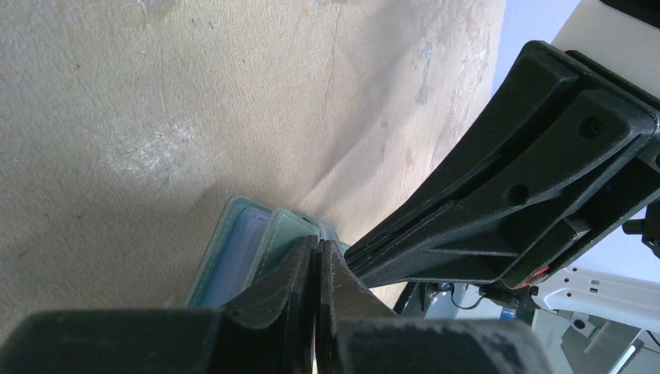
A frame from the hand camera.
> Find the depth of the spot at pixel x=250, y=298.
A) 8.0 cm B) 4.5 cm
A
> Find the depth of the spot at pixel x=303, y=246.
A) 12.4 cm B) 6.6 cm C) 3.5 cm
A
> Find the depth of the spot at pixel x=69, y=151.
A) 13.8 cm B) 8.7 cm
B
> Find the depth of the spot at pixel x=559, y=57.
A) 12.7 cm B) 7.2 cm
A
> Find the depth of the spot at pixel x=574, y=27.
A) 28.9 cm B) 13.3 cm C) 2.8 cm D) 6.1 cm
B
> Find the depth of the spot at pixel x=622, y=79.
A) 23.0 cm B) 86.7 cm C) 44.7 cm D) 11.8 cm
D
